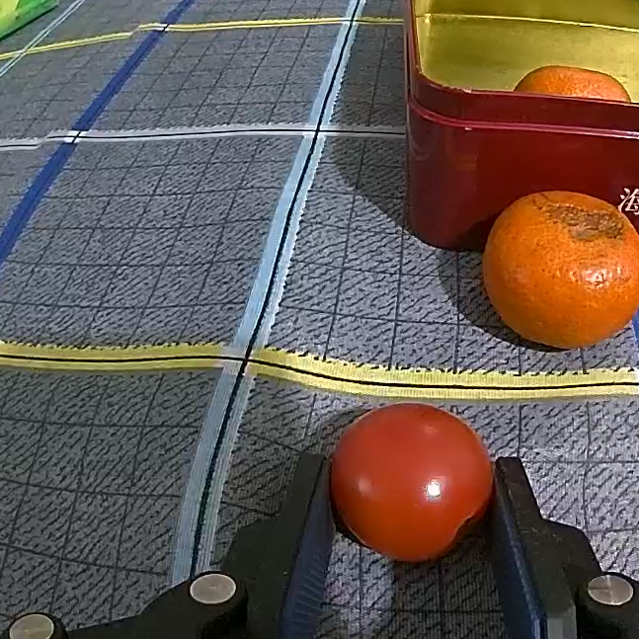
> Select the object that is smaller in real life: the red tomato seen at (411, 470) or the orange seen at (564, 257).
red tomato
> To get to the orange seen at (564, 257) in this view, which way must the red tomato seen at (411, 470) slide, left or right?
right
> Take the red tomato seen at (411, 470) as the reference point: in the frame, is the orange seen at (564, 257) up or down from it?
up
